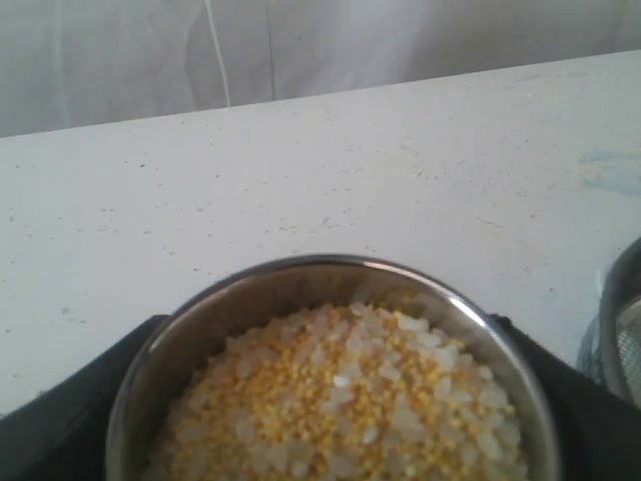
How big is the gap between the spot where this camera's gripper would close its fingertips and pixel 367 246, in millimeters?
181

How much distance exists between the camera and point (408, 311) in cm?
10.2

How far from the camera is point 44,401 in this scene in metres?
0.073

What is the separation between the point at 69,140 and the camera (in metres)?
0.415

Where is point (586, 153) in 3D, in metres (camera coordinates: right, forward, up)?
(0.199, 0.371, 0.048)

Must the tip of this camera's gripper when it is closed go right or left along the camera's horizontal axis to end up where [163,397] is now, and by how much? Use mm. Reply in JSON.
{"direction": "left", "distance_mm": 30}

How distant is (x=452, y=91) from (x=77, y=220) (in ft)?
1.101

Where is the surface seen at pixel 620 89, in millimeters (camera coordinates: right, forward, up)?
(274, 452, 117)

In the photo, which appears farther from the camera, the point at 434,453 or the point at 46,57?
the point at 46,57

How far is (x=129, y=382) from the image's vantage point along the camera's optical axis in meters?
0.081

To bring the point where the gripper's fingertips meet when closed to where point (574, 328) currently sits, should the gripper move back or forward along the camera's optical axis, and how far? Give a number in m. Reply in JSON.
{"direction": "forward", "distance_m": 0.127}

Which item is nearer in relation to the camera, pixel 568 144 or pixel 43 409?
pixel 43 409

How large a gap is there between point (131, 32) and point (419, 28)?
0.923 feet

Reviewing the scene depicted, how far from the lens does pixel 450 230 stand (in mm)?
307

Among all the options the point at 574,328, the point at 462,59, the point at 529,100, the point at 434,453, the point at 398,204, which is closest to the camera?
the point at 434,453

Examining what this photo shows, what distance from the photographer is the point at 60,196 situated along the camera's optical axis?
350 millimetres

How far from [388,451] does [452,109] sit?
402 mm

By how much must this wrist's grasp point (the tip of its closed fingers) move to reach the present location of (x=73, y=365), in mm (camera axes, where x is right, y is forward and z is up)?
(-119, 119, -38)

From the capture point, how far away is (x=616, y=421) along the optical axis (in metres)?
0.071

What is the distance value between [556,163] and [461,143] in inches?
2.72

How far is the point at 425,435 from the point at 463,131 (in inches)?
14.25

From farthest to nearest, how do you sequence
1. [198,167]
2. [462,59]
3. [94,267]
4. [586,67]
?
[462,59]
[586,67]
[198,167]
[94,267]

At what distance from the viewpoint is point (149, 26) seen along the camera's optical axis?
0.465 metres

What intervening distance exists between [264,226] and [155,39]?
264 mm

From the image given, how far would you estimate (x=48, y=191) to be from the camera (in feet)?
1.168

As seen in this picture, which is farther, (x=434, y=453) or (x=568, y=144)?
(x=568, y=144)

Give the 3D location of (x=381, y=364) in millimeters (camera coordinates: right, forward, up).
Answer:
(11, 90, -27)
